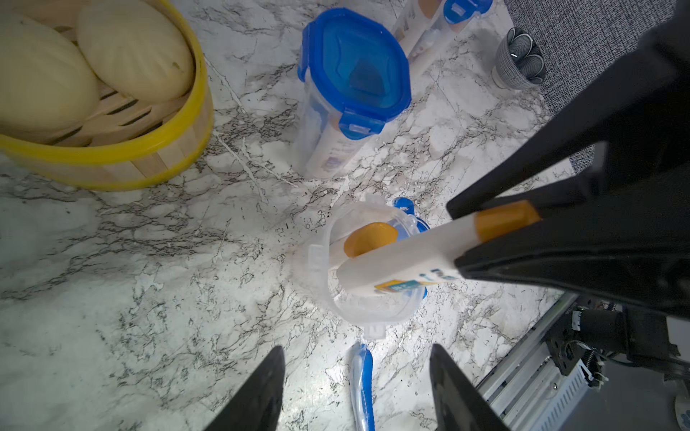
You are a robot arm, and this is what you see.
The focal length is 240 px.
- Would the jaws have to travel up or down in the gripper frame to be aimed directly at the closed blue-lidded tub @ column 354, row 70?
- up
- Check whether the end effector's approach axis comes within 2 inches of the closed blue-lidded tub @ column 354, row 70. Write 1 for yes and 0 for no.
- 0
